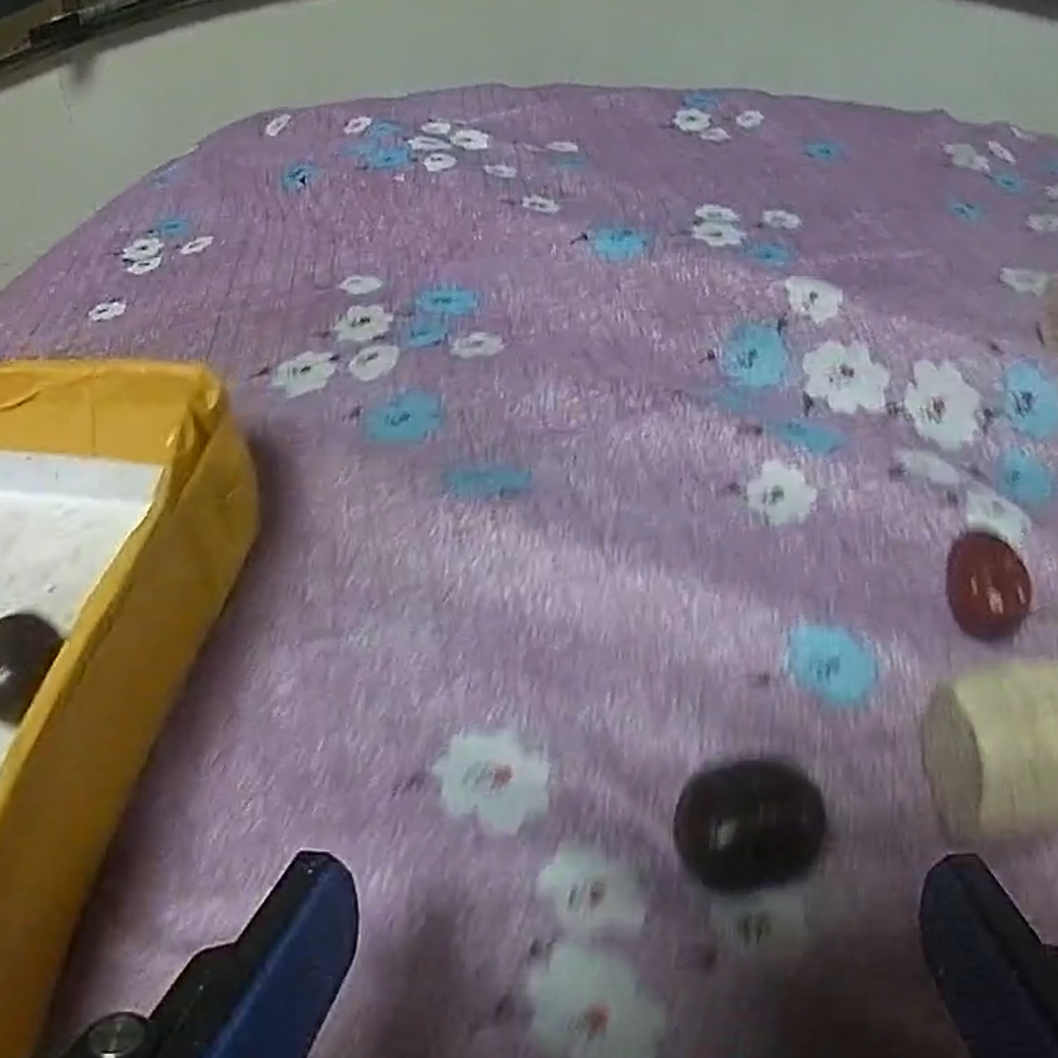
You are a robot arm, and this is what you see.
If the image is turned a quarter turn clockwise, does the dark fruit located at (14, 664) end up higher or lower than the dark plum located at (749, 826)?
higher
Along the image's horizontal, which way should someone push the dark fruit located at (14, 664) to move it toward the dark plum located at (749, 826), left or right?
right
If this image loads line by line from the top down, which of the dark plum located at (749, 826) or the dark fruit located at (14, 664) appears on screen first?
the dark fruit
Is a left pan the correct fix for the yellow-edged white tray located at (126, 654) being off-centre?
yes
